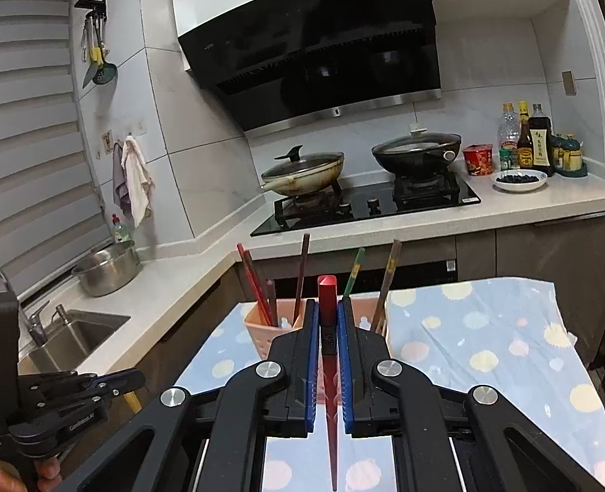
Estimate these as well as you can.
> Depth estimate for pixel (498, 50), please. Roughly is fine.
92 cm
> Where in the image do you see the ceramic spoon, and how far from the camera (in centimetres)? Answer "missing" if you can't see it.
missing
